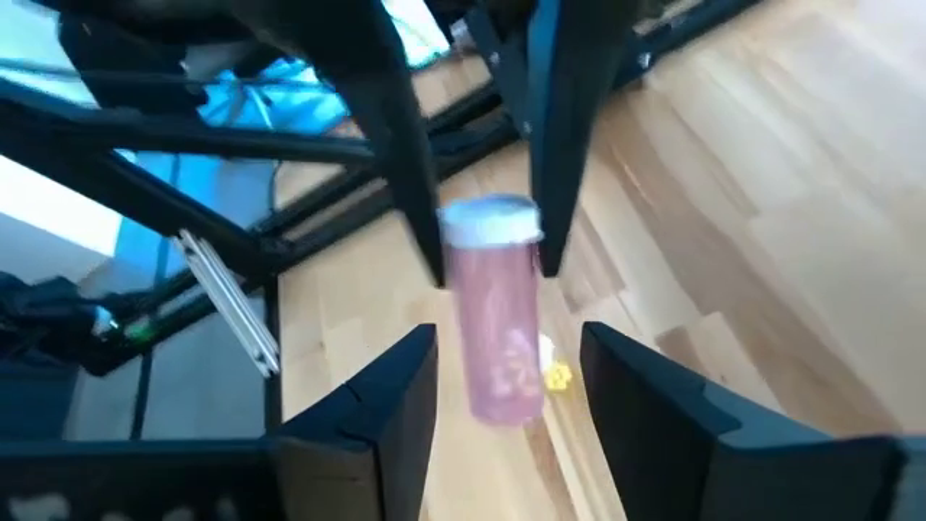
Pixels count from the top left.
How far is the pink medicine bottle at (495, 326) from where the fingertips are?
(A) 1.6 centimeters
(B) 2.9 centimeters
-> A
